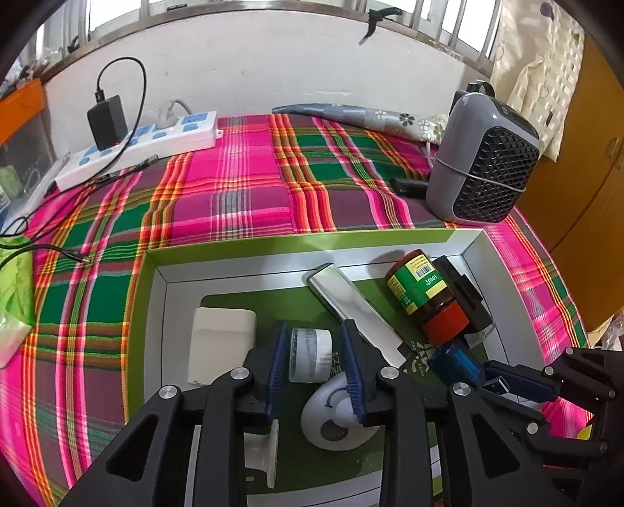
<question>The bench at (241, 187): more than 420 millimeters from the lens or not? Write 1 for yes and 0 for no.</question>
<answer>0</answer>
<question>In this photo, does the white lid at (310, 354) lie less than 70 millimeters from the point the shot was taken from? Write 1 for yes and 0 for no.</question>
<answer>0</answer>
<question>Estimate depth: pixel (451, 399). Roughly is fine.</question>
<answer>60 millimeters.</answer>
<question>distance from camera to pixel (211, 217)? Roughly is fine.</question>
<answer>Maybe 173 millimeters.</answer>
